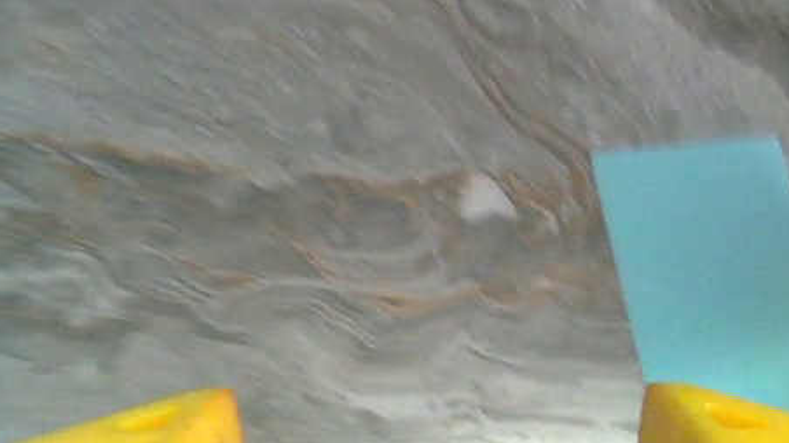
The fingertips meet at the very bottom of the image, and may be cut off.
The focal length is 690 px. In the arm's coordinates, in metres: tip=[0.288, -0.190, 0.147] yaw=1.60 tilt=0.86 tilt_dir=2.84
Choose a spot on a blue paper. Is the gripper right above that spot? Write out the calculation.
Blue paper: pixel (730, 314)
Where the gripper would land: (286, 422)
Gap right in the image ≈ 0.175 m
Gap up in the image ≈ 0.041 m
Image right, in the arm's axes = (cos(yaw), sin(yaw)) = (cos(1.60), sin(1.60)) = (-0.029, 1.000)
Image up, in the arm's axes = (-sin(yaw), cos(yaw)) = (-1.000, -0.029)
Move = gap right × image right + gap up × image up = 0.175 × (-0.029, 1.000) + 0.041 × (-1.000, -0.029) = (-0.046, 0.174) m
New position = tip + move = (0.288, -0.190) + (-0.046, 0.174) = (0.242, -0.016) m
Distance to move = √((-0.046)² + 0.174²) = 0.180 m
Lined up (within 0.02 m)? 0.180 ≥ 0.02, so no
